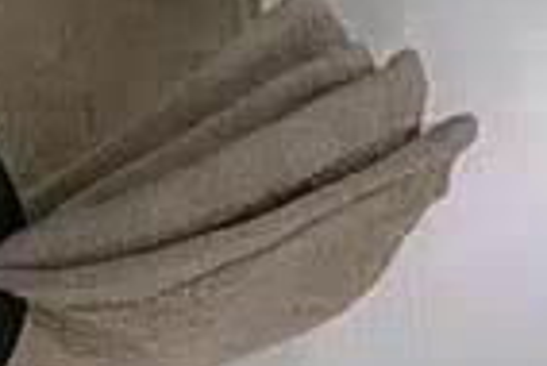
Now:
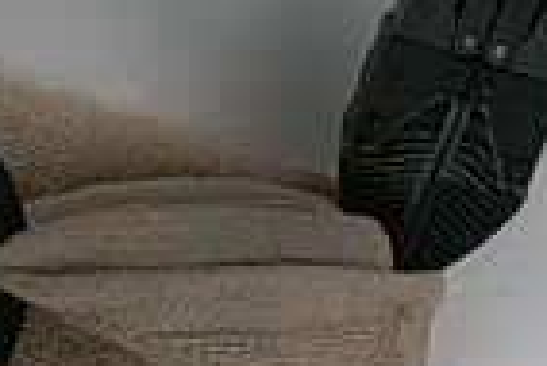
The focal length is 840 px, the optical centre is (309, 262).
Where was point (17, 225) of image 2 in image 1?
on the gripper
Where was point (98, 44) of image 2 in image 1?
out of view
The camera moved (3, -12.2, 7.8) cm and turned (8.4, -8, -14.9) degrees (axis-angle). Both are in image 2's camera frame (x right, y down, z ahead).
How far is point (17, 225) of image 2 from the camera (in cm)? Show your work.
In image 1: it moves with the camera, so can't triangulate
Depth by eye ~ 19.7 cm
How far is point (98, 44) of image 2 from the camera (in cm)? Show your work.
In image 1: out of view, so can't triangulate
Depth by eye ~ 25.5 cm
